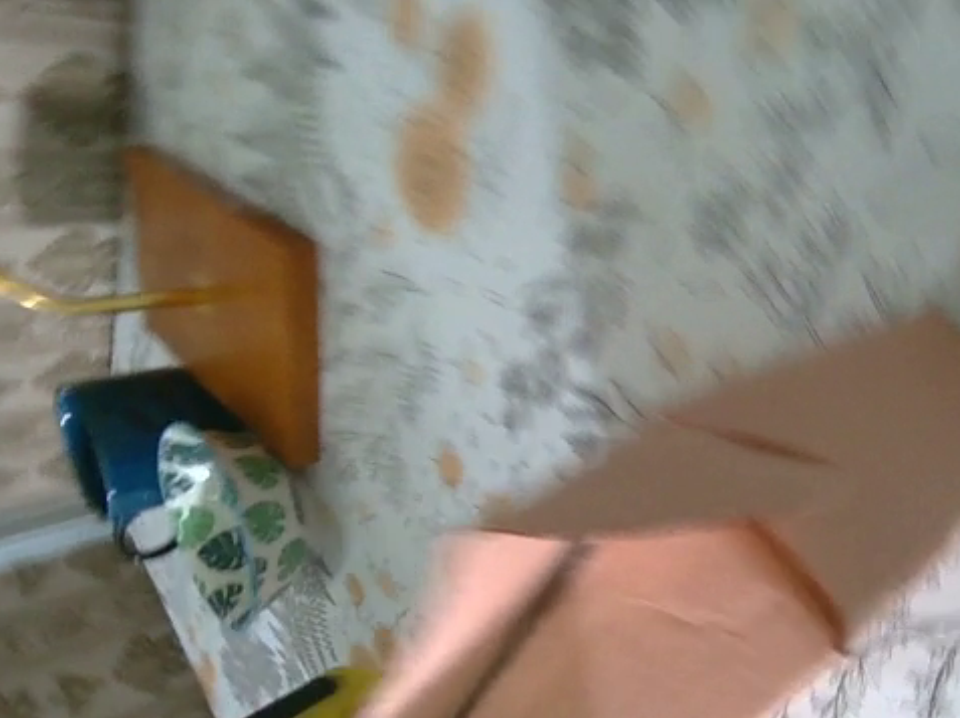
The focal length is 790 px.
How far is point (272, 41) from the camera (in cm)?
35.7
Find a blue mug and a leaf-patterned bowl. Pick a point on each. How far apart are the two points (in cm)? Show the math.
Blue mug: pixel (115, 417), depth ~ 45.4 cm
Leaf-patterned bowl: pixel (232, 501), depth ~ 39.2 cm
Difference in the image plane ~ 10.5 cm
Depth difference = 45.4 - 39.2 = 6.2 cm
Straight-line distance = sqrt(difference in the image plane**2 + depth difference**2) = sqrt(10.5**2 + 6.2**2) = 12.2 cm
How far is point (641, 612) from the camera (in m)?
0.125
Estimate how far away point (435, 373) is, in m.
0.331
